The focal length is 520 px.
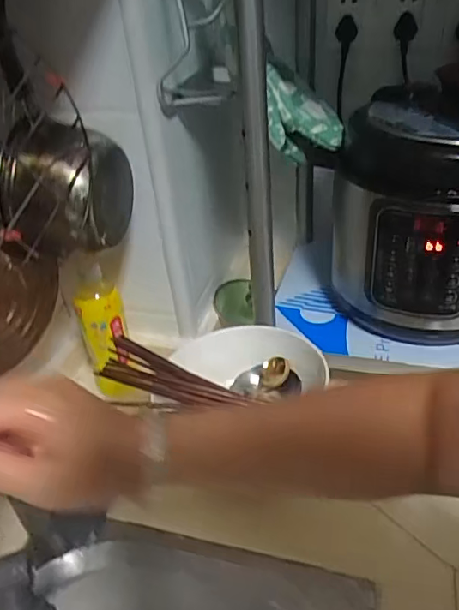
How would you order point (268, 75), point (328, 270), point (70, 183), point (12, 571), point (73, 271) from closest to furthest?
point (12, 571) → point (70, 183) → point (268, 75) → point (73, 271) → point (328, 270)

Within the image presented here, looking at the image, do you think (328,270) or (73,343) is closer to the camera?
(73,343)

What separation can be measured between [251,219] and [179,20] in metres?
0.24

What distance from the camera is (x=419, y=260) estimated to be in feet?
2.04

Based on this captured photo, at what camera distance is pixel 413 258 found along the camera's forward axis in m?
0.62

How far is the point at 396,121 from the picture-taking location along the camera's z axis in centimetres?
62.5

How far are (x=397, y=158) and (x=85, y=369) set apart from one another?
1.832 feet

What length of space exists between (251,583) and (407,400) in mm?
336

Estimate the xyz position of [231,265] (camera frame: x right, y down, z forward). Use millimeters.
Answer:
(4, -77, 1016)

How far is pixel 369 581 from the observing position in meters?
0.55

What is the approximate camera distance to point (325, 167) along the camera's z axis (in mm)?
706

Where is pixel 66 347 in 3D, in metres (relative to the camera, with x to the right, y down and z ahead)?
(-0.254, 0.067, 0.826)

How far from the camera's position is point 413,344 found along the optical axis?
0.73m

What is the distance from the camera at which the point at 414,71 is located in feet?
2.62

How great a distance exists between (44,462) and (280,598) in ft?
1.27

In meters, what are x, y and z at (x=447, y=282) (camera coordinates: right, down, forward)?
(0.264, -0.028, 0.627)

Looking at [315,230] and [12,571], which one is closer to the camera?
[12,571]

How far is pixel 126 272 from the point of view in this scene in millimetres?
790

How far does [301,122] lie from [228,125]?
0.11 metres

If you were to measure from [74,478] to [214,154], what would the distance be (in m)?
0.58

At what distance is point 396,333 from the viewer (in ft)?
2.34

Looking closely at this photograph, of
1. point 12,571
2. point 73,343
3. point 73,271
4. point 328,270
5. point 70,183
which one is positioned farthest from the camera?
point 328,270

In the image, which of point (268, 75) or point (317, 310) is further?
point (317, 310)
